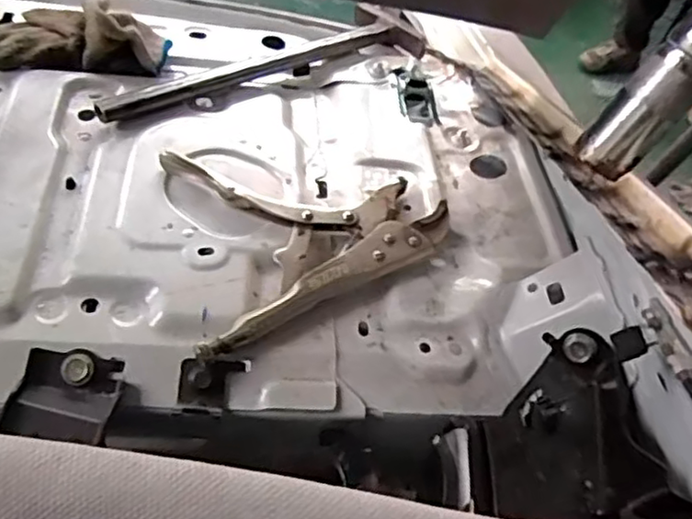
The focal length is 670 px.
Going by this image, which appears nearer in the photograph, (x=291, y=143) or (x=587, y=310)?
(x=587, y=310)

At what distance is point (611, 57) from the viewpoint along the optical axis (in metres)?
2.610

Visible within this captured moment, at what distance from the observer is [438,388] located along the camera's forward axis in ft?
1.482

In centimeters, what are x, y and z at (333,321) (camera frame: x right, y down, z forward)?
(-0.9, 4.2, 45.7)

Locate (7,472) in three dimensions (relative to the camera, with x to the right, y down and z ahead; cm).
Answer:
(-7.2, 4.5, 14.0)

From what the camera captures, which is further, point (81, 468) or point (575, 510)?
point (575, 510)

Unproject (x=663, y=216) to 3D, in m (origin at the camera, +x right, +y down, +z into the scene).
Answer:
(0.157, -0.022, 0.348)

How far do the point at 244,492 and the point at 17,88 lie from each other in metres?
0.516

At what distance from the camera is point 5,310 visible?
0.423 metres

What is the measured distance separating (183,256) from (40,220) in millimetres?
109

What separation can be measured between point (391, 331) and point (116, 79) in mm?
332

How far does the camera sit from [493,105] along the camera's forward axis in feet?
1.988

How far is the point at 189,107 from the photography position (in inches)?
21.98

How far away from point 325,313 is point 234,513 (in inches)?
12.66

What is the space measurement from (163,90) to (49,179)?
123mm

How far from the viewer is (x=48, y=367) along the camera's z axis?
409mm

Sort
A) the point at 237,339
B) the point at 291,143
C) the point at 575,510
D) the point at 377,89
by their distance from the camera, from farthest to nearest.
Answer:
the point at 377,89, the point at 291,143, the point at 237,339, the point at 575,510

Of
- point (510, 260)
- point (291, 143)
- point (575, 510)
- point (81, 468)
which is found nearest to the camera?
point (81, 468)

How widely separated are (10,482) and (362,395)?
31.7 cm

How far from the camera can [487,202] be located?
0.547m

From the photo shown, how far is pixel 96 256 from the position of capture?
0.453 meters

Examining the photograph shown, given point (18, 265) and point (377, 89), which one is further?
point (377, 89)

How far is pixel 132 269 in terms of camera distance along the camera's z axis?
0.452 m
